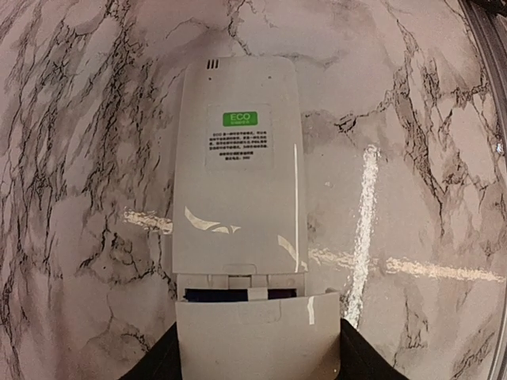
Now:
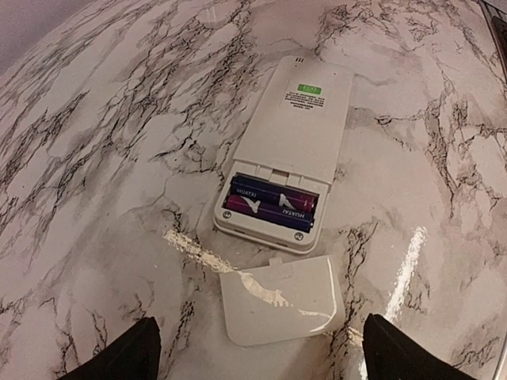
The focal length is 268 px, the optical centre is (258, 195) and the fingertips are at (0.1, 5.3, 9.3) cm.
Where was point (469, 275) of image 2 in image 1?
[464, 290]
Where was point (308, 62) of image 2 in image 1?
[226, 64]
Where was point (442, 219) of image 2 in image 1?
[433, 242]
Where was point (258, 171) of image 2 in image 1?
[211, 281]
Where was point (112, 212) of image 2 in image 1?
[71, 346]
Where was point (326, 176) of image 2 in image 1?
[298, 261]
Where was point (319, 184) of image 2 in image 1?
[292, 276]
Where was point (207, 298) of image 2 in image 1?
out of view
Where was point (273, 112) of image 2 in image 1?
[201, 182]
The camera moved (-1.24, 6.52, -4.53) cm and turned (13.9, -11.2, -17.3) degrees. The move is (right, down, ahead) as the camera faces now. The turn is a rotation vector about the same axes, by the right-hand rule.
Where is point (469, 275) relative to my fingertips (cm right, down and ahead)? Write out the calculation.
In image 1: (464, 290)
Lens distortion: too large to triangulate
Depth ≈ 11.6 cm
Right of the camera ≈ 12.1 cm
Down from the camera ≈ 4.6 cm
Offset = (right, down, depth) − fingertips = (12.1, 4.6, 11.6) − (0.1, 5.3, 9.3) = (12.0, -0.7, 2.3) cm
Would closing now pinch that exact spot? no
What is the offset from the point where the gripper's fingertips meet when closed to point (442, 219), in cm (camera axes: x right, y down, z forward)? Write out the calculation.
In image 1: (433, 242)
Lens distortion: too large to triangulate
Depth ≈ 13.3 cm
Right of the camera ≈ 10.9 cm
Down from the camera ≈ 1.4 cm
Offset = (right, down, depth) − fingertips = (10.9, 1.4, 13.3) − (0.1, 5.3, 9.3) = (10.8, -3.9, 4.0) cm
Would closing now pinch that exact spot? no
